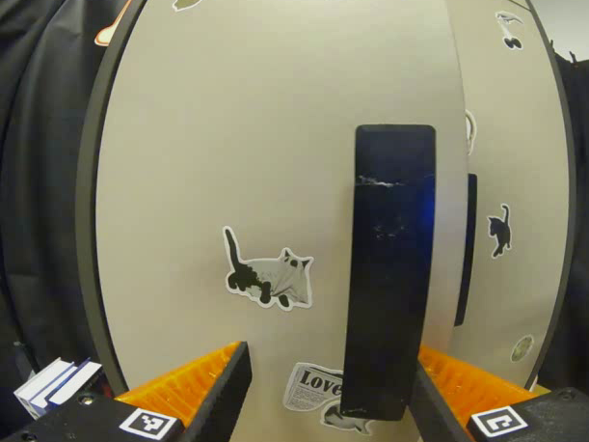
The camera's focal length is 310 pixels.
Could you work out the distance between the cat sticker near (270, 277) and pixel (166, 287)? Reply in plain English.
Answer:
That's roughly 6.7 cm.
In this picture, how far from the camera is the cat sticker near (270, 277)? Reply in plain English.
Answer:
About 14.2 cm from the camera.
From this vantage point, how far off is pixel (395, 353)? Reply in plain English.
Answer:
I'd say 10.7 cm.
Pixel (182, 303) is how far from the camera? Reply in plain English.
Answer:
Close to 15.9 cm.
At what distance from the camera does pixel (166, 287) appear? Reply in plain English.
Answer:
Around 16.2 cm.
